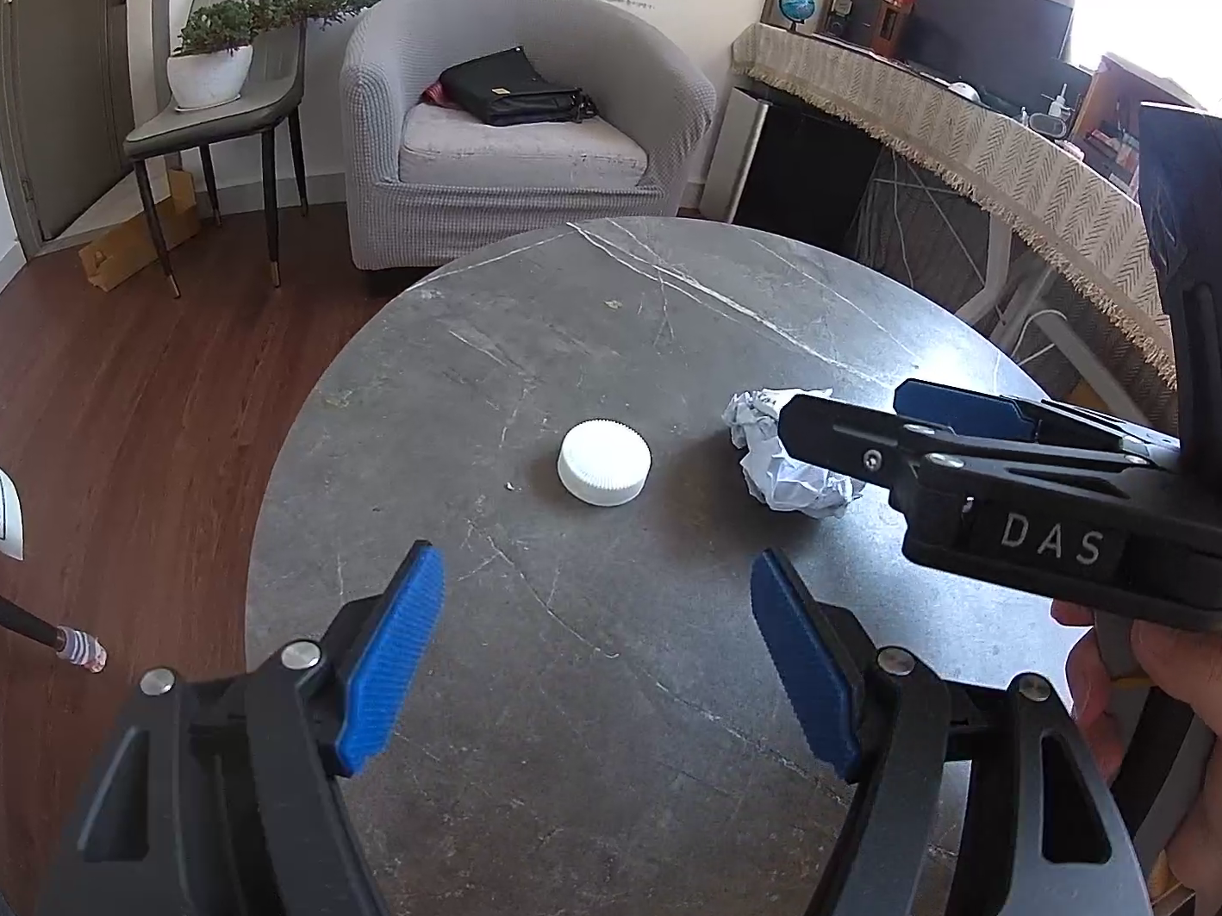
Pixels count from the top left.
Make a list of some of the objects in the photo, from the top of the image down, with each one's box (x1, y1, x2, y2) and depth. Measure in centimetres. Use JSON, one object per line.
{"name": "black leather bag", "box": [441, 47, 597, 126], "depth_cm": 100.1}
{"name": "white bottle cap", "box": [558, 420, 651, 507], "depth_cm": 17.6}

